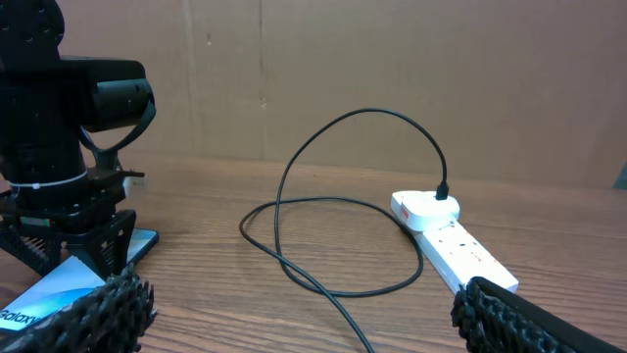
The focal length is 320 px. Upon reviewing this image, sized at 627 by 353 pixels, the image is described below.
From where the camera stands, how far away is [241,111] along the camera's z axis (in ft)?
2.01

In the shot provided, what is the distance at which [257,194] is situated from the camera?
523 mm

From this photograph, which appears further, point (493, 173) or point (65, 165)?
point (493, 173)

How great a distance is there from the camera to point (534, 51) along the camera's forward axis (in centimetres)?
50.3

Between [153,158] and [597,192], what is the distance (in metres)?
0.83

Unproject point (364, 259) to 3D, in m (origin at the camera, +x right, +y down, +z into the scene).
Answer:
(0.066, 0.102, 0.385)

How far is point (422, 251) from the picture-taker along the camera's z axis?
1.306 feet

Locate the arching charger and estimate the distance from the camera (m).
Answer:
[372,110], 0.562 m

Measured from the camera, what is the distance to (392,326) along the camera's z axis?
0.30 meters

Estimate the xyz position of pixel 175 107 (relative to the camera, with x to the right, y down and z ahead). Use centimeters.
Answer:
(-26.8, -13.5, 62.9)

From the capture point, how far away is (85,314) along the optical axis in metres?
0.07

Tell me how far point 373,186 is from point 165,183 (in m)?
0.36

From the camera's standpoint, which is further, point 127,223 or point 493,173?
point 493,173

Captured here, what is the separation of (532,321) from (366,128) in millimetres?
543

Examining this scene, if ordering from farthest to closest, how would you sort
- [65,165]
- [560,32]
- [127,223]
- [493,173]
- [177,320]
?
[493,173], [560,32], [127,223], [177,320], [65,165]

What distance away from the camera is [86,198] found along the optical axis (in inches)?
11.23

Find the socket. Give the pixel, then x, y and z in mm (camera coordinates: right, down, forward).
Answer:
(460, 249), at (173, 86, 365)

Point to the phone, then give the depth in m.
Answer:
[59, 288], 0.313 m

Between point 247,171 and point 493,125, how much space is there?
451 mm

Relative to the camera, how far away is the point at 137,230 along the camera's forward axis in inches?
15.98
